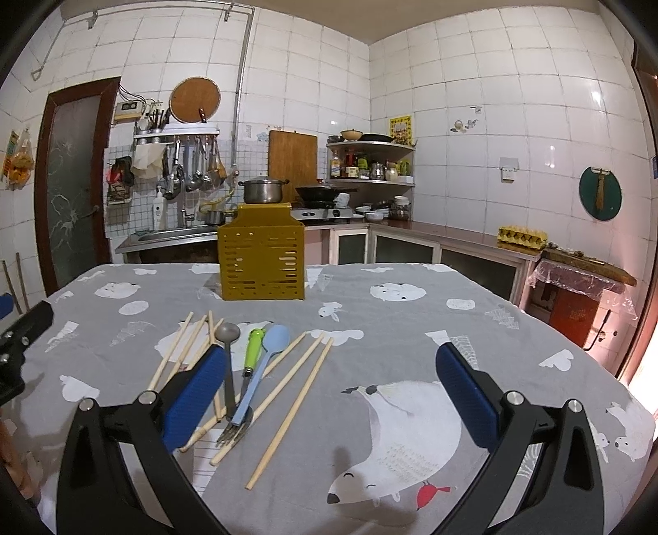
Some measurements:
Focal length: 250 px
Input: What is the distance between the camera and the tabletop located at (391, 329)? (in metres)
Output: I'd say 0.356 metres.
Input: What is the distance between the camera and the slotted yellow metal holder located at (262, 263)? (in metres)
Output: I'd say 0.430 metres.
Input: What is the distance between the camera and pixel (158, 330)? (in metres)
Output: I'd say 0.306 metres.
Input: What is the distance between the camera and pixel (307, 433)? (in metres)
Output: I'd say 0.178 metres.
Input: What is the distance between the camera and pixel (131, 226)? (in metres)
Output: I'd say 1.282 metres.
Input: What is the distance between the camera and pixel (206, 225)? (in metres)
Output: I'd say 1.492 metres.
